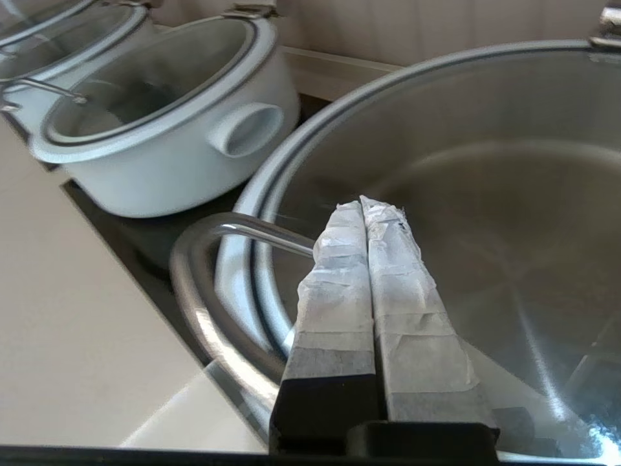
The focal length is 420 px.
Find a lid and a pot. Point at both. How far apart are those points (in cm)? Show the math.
Lid: pixel (163, 83), depth: about 60.7 cm
Pot: pixel (183, 120), depth: about 42.1 cm
Difference across the image: about 14.4 cm
Depth difference = 60.7 - 42.1 = 18.6 cm
Total distance = sqrt(difference across the image^2 + depth difference^2) = sqrt(14.4^2 + 18.6^2) = 23.5 cm
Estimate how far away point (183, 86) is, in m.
0.61
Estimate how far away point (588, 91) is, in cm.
27.5
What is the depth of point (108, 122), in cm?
51.9
